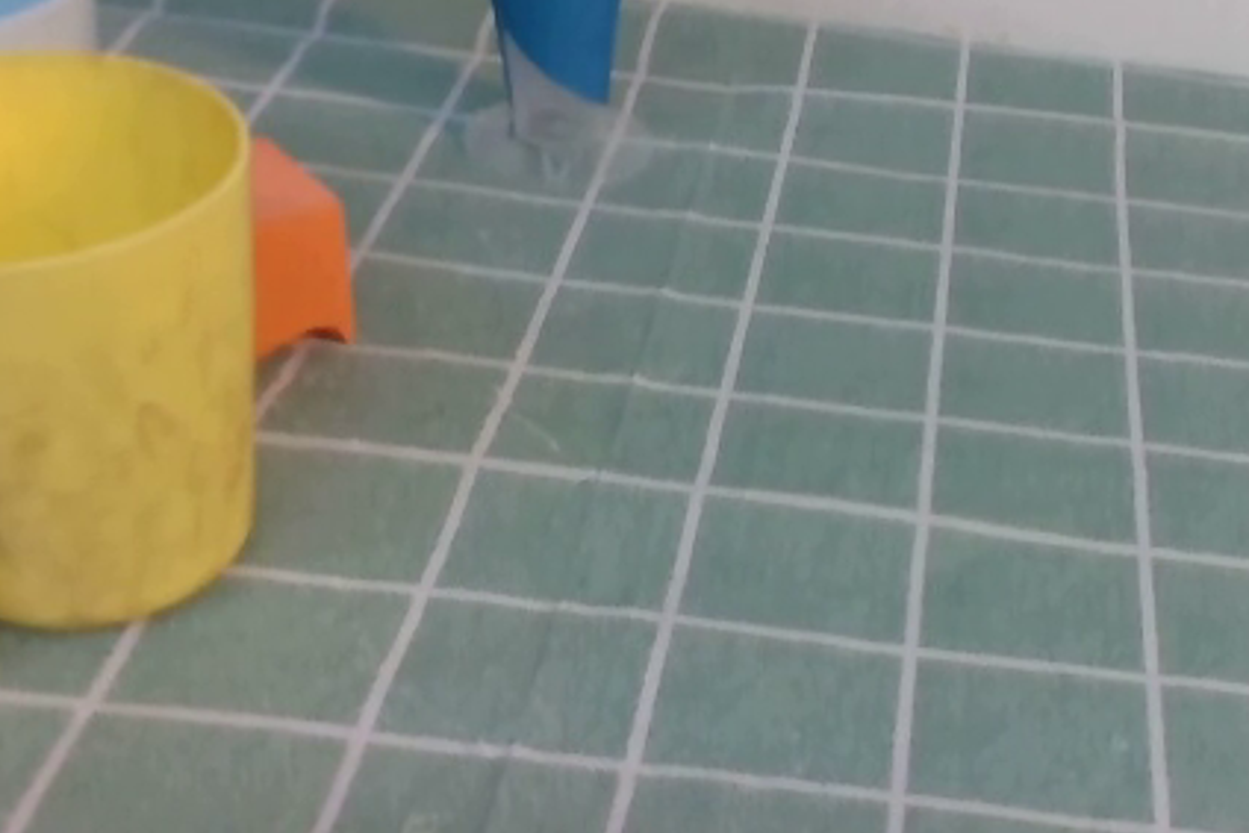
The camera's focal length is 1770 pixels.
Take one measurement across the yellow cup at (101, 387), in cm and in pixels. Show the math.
Actual size ≈ 10.6 cm
Edges: (101, 57), (101, 622)
Size in the image = 622 - 57 = 565 px
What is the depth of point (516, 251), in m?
0.451
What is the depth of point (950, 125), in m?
0.527
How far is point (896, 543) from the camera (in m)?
0.384
